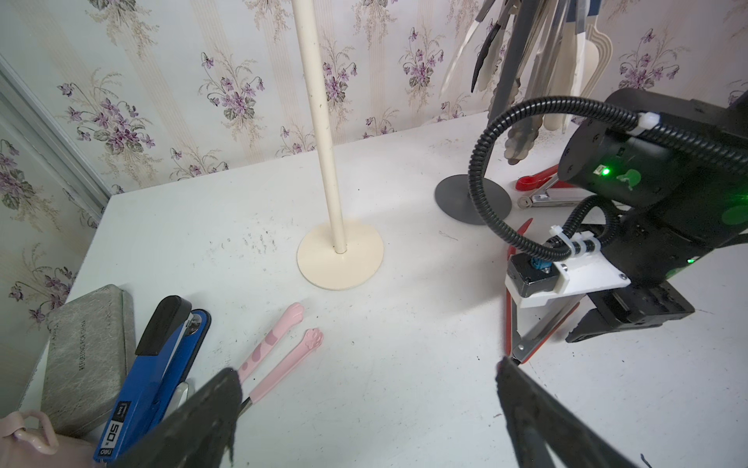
To centre the grey textured case near (92, 340) in the photo, should the grey textured case near (92, 340) be slid right or left, as seen from the camera?
Answer:
Right
If I poke the grey textured case near (92, 340) on its right side, will it slide toward the centre of the photo?
Answer:
No
Would the blue stapler near (177, 325) have to move leftward in the picture to reach its centre?
Answer:
No
